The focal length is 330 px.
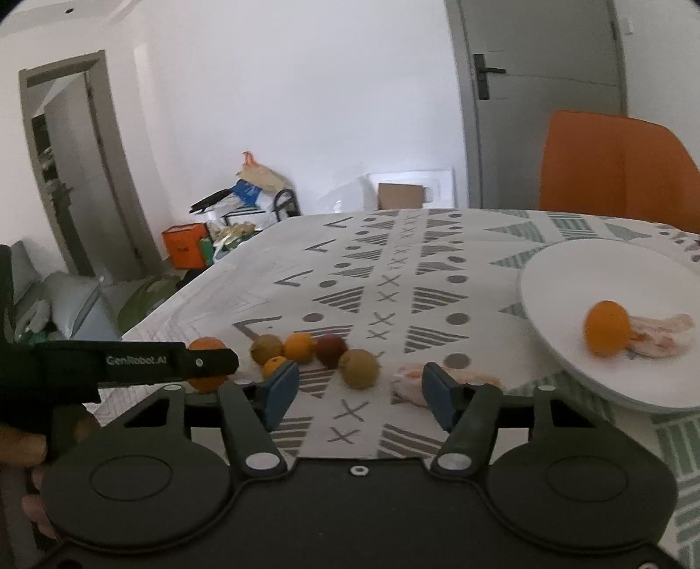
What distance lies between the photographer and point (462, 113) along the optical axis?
4.446ft

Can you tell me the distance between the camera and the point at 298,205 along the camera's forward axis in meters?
1.929

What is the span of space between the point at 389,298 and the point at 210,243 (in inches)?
82.25

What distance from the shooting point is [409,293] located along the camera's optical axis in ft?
0.969

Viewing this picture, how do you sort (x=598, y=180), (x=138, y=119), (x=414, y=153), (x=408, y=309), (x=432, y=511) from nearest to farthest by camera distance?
1. (x=432, y=511)
2. (x=408, y=309)
3. (x=598, y=180)
4. (x=414, y=153)
5. (x=138, y=119)

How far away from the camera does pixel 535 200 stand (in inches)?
57.13

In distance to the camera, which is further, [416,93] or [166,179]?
[166,179]

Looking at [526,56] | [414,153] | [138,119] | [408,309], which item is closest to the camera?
[408,309]

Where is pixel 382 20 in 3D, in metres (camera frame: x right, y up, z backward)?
(0.106, 1.324, -1.201)

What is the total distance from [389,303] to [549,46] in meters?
1.606

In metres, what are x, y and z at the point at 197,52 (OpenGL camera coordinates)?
(-1.058, 1.546, -1.511)

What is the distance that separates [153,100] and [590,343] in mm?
2767

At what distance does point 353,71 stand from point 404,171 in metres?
0.605

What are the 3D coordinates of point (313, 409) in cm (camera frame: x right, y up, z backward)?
(-3.1, -8.0, -20.7)

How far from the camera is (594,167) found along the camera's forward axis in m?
0.532

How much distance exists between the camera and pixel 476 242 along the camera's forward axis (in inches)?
14.26

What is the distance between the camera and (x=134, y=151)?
1957mm

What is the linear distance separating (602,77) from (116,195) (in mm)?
3348

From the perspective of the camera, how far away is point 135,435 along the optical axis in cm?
5.5

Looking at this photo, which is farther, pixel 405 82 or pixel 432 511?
pixel 405 82

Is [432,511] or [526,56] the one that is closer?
[432,511]

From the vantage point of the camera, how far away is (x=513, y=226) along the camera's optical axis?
390mm

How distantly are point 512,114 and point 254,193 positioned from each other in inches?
56.16
